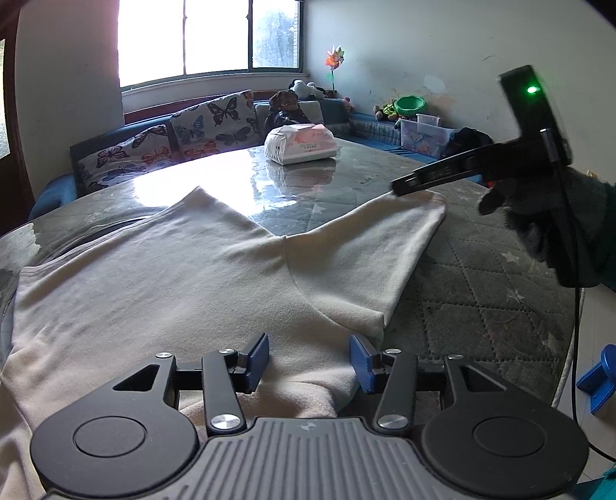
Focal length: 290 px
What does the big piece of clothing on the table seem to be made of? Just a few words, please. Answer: Soft fabric, possibly fleece
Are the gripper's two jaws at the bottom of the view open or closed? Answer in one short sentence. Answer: The two jaws are open, with a gap between them.
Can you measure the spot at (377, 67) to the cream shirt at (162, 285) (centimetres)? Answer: 270.8 cm
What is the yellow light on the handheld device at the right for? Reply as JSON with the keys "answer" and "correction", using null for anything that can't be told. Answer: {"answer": null, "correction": "The light on the device is green, not yellow, and its purpose can't be told from the photo."}
